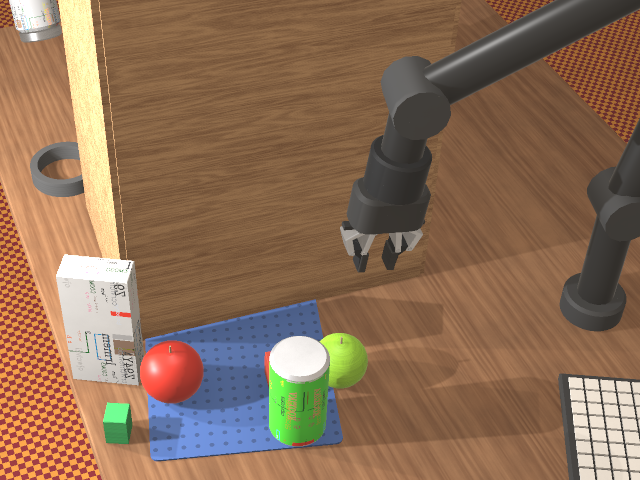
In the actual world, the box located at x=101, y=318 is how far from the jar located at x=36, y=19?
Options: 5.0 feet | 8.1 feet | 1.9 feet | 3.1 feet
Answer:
1.9 feet
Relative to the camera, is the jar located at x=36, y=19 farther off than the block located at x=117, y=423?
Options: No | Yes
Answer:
Yes
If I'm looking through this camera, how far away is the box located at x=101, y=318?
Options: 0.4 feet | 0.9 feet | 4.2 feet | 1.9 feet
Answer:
4.2 feet
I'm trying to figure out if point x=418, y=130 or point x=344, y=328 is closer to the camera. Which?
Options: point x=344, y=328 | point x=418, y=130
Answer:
point x=418, y=130
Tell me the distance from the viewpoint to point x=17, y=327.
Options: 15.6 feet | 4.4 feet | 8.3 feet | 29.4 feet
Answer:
8.3 feet
